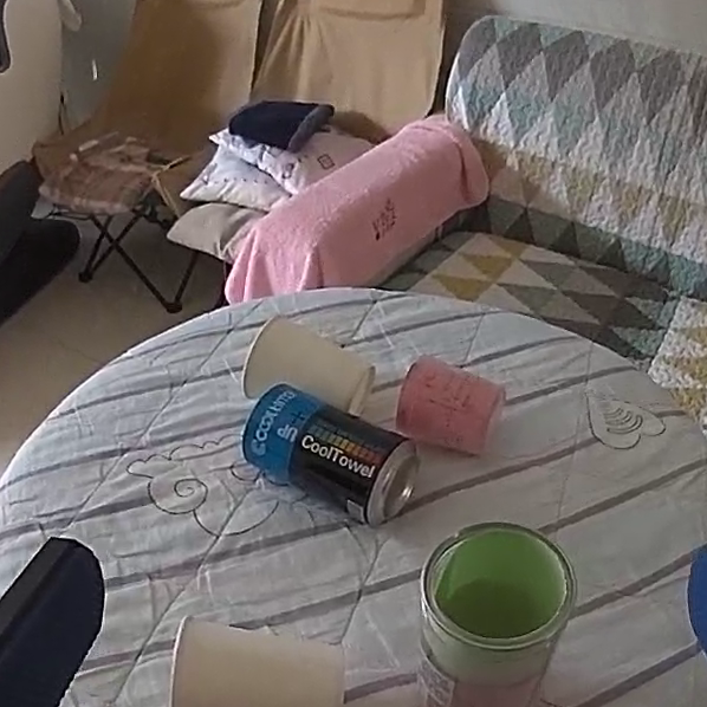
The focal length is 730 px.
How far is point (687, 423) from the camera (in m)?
0.57
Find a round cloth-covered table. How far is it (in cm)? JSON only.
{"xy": [195, 540], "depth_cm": 47.5}
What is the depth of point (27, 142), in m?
1.88
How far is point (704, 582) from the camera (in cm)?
10.2
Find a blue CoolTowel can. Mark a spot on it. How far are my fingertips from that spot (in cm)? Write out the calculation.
Where the fingertips would meet: at (388, 525), depth ≈ 13.1 cm
Blue CoolTowel can: at (331, 454), depth ≈ 47.4 cm
Ahead = object depth - fingertip depth = 47.4 - 13.1 = 34.3 cm
Right of the fingertips ≈ -3.8 cm
Down from the fingertips ≈ 4.3 cm
Straight-line distance = √(ahead² + right² + down²) = √(34.3² + (-3.8)² + 4.3²) = 34.8 cm
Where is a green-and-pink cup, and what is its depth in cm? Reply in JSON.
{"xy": [493, 647], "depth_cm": 27.7}
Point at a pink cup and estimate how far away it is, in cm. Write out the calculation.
Pixel: (449, 401)
Edge pixels: (398, 390), (490, 424)
Size in pixels = √((490 - 398)² + (424 - 390)²) = 98 px
True size ≈ 7.0 cm
Distance from the camera = focal length × true size / size in pixels = 730 × 7.0 / 98 = 52.1 cm
